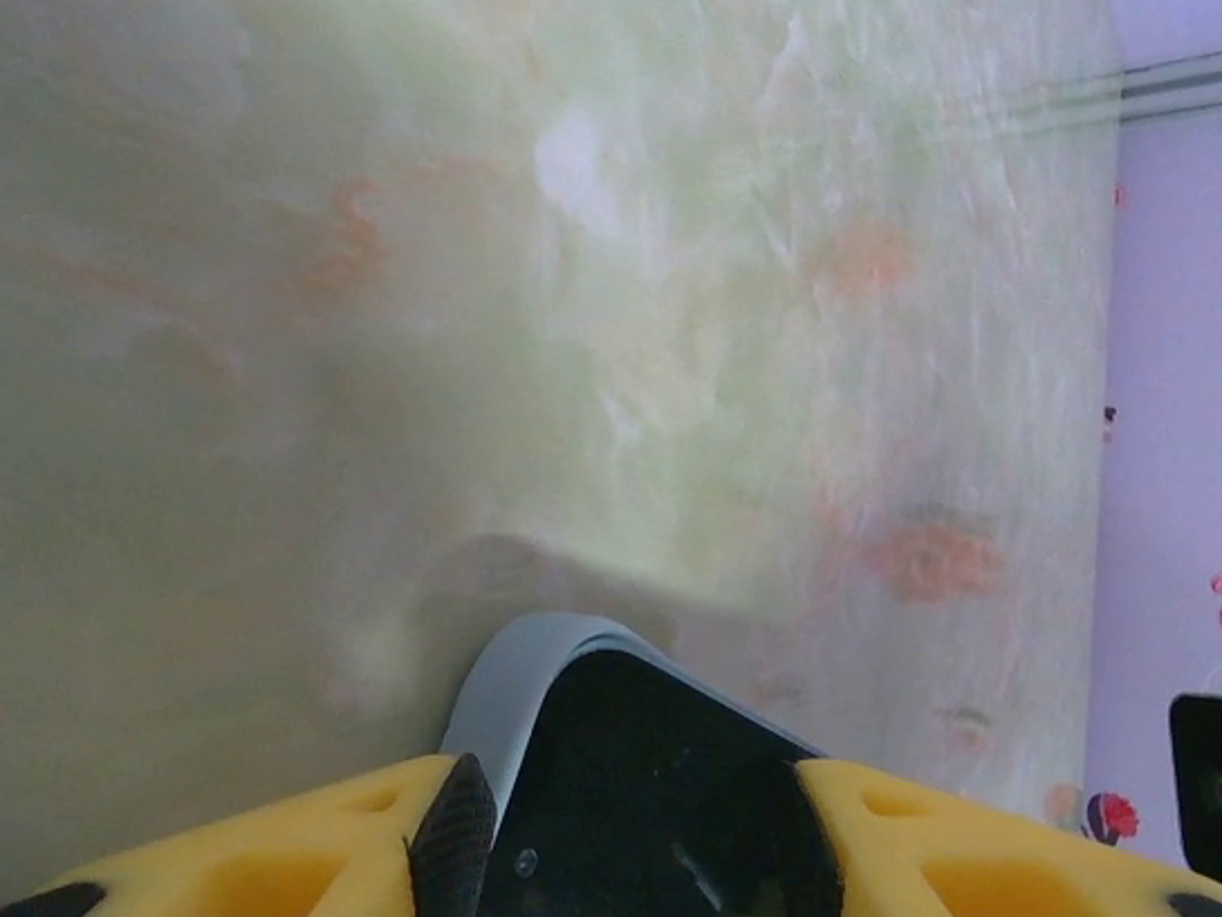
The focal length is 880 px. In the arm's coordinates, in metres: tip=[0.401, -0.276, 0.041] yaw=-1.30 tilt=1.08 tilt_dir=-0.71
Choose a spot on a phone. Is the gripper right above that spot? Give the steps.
Phone: pixel (644, 835)
Going straight down, the gripper lands at: (530, 726)
Error right in the picture ≈ 0.016 m
Error up in the picture ≈ -0.017 m
Picture right, in the arm's axes = (cos(yaw), sin(yaw)) = (cos(-1.30), sin(-1.30)) = (0.267, -0.964)
Picture up, in the arm's axes = (-sin(yaw), cos(yaw)) = (0.964, 0.267)
Move = error right · picture right + error up · picture up = 0.016 · (0.267, -0.964) + (-0.017) · (0.964, 0.267) = (-0.012, -0.020) m
New position = tip + move = (0.401, -0.276) + (-0.012, -0.020) = (0.389, -0.296) m
Length of the move = √((-0.012)² + (-0.020)²) = 0.023 m
Lined up (within 0.02 m)? 0.023 ≥ 0.02, so no
